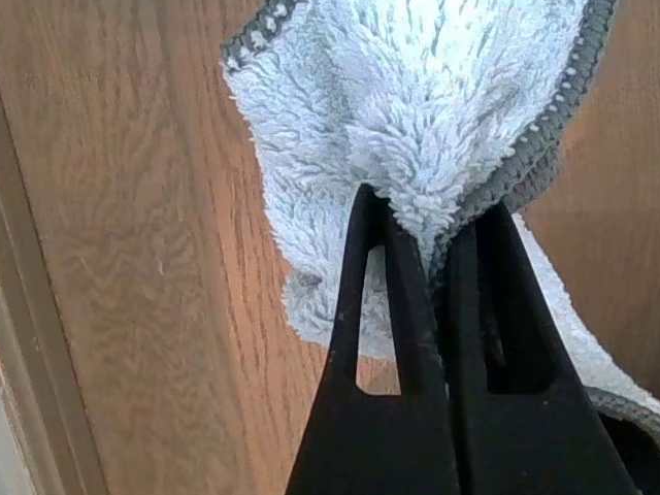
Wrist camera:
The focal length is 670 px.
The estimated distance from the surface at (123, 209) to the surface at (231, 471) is 271mm.
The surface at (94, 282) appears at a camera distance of 539mm.
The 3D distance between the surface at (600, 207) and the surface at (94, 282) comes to 396mm.
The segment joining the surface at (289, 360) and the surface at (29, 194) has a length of 239mm.
